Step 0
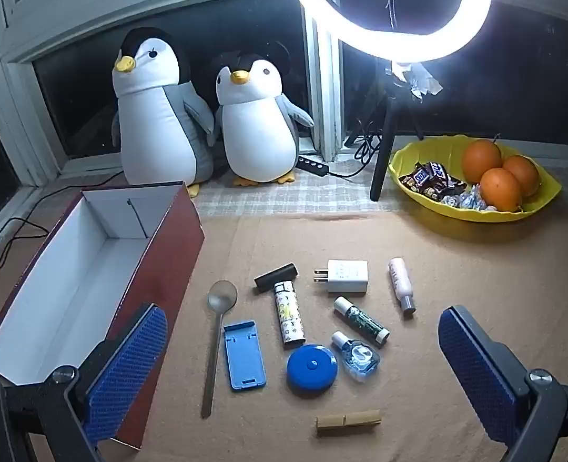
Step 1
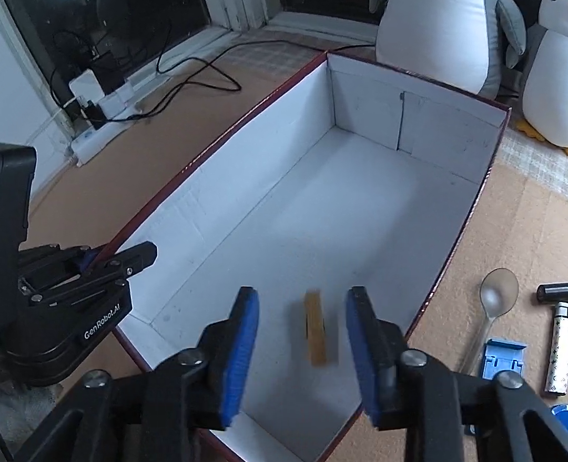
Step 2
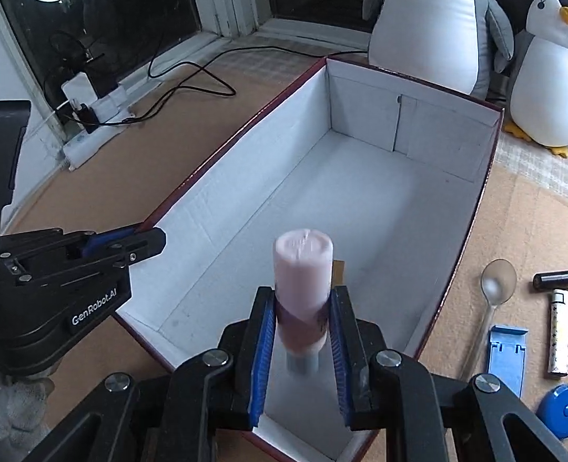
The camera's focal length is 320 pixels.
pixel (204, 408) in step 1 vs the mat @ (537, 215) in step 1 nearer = pixel (204, 408) in step 1
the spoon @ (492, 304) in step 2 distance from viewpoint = 0.237 m
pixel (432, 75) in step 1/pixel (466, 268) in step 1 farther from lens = pixel (432, 75) in step 1
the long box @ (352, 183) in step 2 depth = 0.333 m
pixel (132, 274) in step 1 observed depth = 0.206 m
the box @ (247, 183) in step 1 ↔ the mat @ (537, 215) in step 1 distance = 0.299 m
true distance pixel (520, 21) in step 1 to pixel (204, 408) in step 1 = 0.443 m
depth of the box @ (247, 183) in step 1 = 0.300 m
